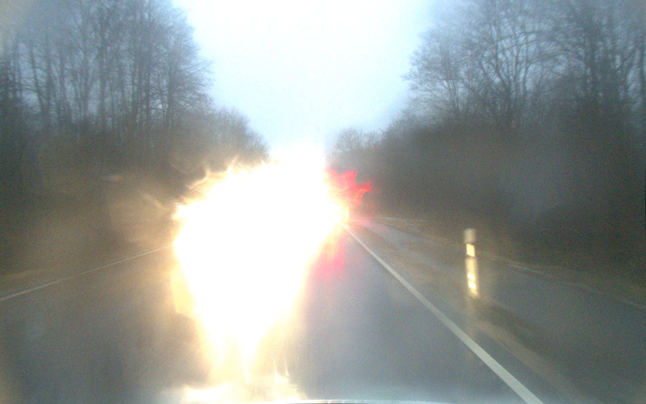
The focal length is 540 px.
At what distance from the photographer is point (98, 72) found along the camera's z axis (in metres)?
31.8

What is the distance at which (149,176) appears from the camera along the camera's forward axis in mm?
43934

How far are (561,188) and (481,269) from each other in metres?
15.0

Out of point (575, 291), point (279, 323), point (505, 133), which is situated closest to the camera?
point (279, 323)

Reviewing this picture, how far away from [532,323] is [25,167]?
1266 inches

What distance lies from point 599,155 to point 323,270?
12.2 m

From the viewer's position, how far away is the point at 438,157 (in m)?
47.4

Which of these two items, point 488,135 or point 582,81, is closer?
point 582,81

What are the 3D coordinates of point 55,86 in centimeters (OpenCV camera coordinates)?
(-1449, -570, 2885)

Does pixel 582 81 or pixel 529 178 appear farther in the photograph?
pixel 529 178

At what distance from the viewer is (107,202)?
3523 cm

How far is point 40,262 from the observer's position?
61.3 ft

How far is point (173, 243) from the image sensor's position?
20.6 meters

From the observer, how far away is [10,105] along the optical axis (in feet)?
79.8

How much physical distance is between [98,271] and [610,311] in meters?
10.6

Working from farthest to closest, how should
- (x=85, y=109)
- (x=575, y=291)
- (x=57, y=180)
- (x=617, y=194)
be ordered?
(x=85, y=109)
(x=57, y=180)
(x=617, y=194)
(x=575, y=291)

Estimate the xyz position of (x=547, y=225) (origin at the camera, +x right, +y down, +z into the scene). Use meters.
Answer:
(9.45, 1.08, 23.45)

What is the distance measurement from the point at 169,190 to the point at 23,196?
1561 cm

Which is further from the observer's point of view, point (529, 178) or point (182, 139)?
point (182, 139)

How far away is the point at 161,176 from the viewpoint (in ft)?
153

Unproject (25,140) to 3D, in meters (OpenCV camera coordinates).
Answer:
(-17.85, -3.28, 32.00)

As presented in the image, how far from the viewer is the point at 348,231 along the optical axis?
23658 mm

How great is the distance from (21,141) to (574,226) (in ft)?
103
